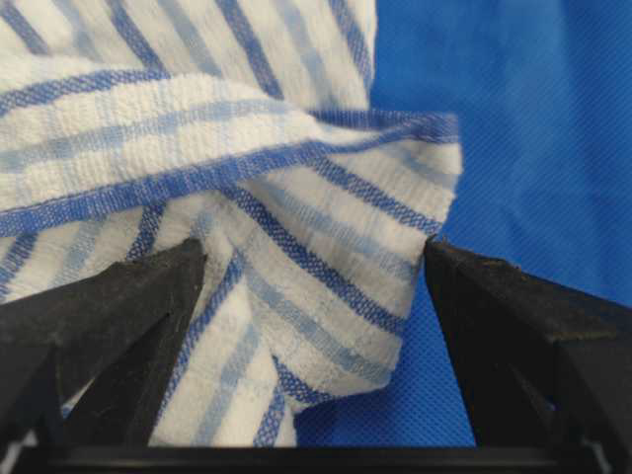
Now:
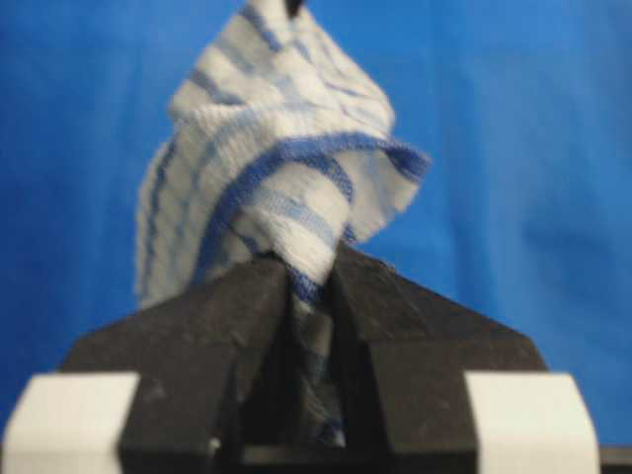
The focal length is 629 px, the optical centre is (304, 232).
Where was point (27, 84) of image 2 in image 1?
out of view
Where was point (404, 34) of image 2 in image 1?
out of view
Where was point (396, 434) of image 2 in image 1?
on the gripper
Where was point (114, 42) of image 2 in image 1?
out of view
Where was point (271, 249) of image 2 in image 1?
moved
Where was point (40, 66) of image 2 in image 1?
out of view
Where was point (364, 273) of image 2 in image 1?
on the gripper
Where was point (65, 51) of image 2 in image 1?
out of view
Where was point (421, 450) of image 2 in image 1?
on the gripper
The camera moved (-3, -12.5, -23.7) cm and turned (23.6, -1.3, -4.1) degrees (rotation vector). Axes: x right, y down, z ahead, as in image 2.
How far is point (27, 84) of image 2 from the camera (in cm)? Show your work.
Match in image 1: out of view, so can't triangulate
Depth by eye ≈ 55.2 cm
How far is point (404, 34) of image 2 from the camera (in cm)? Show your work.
Match in image 1: out of view, so can't triangulate
Depth by eye ≈ 56.7 cm
